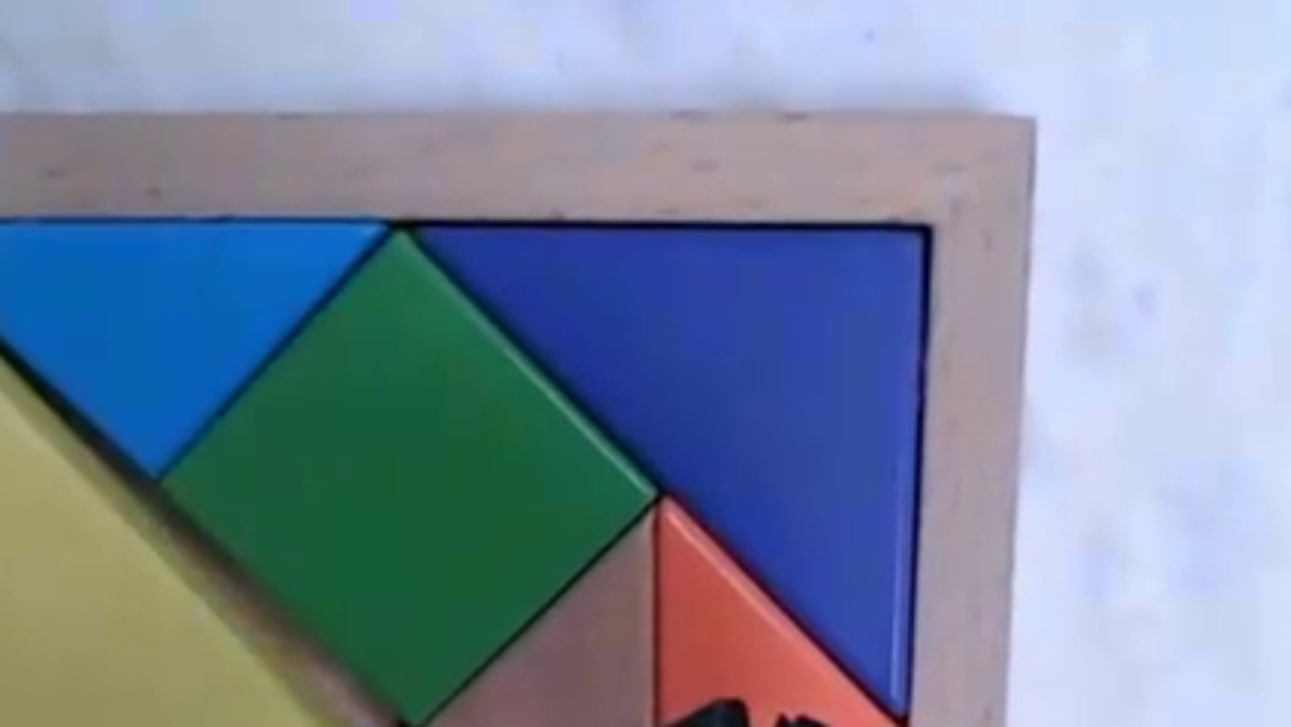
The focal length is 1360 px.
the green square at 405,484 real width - 3 cm.
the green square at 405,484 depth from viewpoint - 13 cm.
